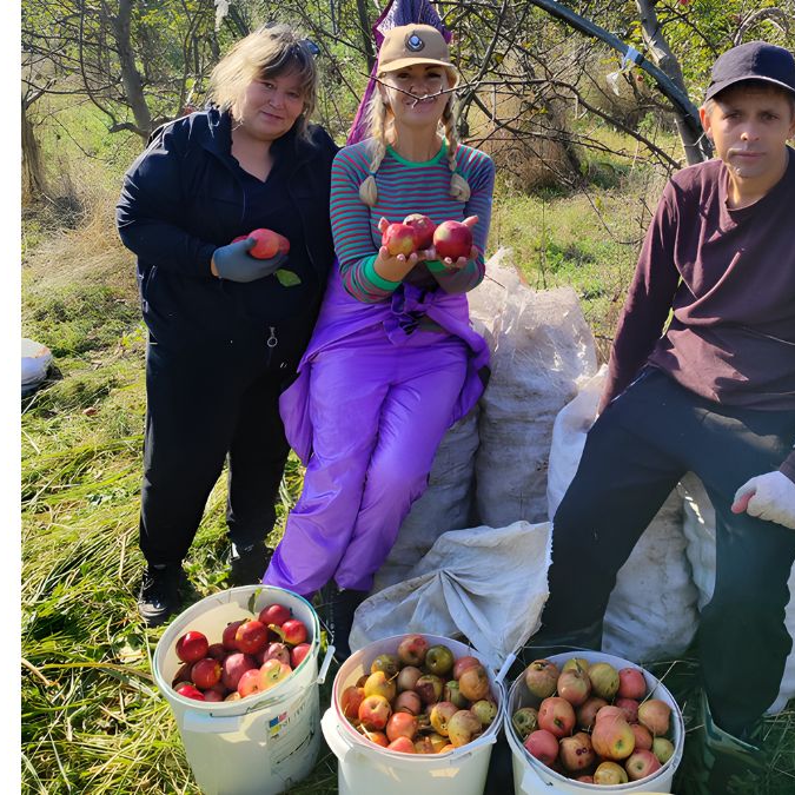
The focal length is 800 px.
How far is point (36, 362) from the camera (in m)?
4.21
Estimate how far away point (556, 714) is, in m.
1.85
